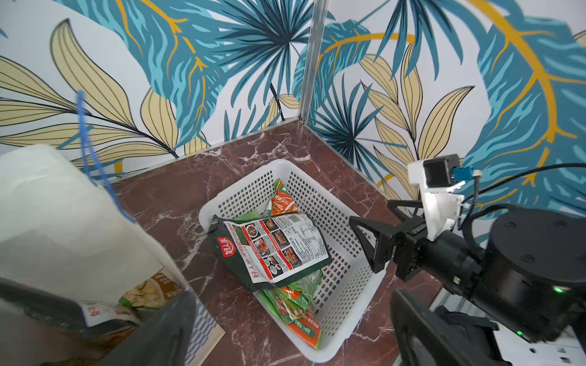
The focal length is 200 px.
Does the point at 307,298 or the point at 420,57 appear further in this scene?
the point at 420,57

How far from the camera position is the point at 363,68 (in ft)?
2.079

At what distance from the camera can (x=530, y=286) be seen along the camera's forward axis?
150 millimetres

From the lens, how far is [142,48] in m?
0.468

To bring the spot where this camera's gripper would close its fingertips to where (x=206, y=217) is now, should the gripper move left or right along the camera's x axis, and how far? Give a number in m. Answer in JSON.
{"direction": "left", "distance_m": 0.181}

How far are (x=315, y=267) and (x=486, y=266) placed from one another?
0.292m

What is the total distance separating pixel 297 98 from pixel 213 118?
1.193ft

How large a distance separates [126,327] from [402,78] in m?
0.730

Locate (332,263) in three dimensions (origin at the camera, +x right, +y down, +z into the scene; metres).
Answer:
(0.097, 0.187, 0.501)

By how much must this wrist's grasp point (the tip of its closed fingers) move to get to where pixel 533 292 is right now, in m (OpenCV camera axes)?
(0.178, 0.026, 0.056)

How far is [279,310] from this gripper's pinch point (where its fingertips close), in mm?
264

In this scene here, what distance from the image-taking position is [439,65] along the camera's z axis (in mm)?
481

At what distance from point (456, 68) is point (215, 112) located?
655 mm

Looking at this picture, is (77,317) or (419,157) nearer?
(77,317)

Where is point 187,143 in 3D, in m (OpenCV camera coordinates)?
(-0.346, -0.119, 0.675)

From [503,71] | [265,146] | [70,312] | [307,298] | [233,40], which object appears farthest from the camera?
[265,146]

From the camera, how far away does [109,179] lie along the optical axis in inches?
23.00

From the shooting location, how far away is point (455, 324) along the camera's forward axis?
33.2 centimetres

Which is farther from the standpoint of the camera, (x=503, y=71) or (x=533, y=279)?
(x=503, y=71)

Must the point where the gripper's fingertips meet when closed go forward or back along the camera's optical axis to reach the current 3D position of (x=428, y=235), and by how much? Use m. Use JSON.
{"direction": "forward", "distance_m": 0.155}

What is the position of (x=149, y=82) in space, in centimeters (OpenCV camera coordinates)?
(-35.9, -23.4, 51.3)

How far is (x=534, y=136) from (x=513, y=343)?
1.183ft

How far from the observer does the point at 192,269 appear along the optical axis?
455 millimetres

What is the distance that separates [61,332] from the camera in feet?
0.636

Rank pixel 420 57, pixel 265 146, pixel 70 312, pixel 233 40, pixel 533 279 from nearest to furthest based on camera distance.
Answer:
pixel 533 279 < pixel 70 312 < pixel 420 57 < pixel 233 40 < pixel 265 146

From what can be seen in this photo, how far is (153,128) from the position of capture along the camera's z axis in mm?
581

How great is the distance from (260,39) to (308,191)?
0.460 m
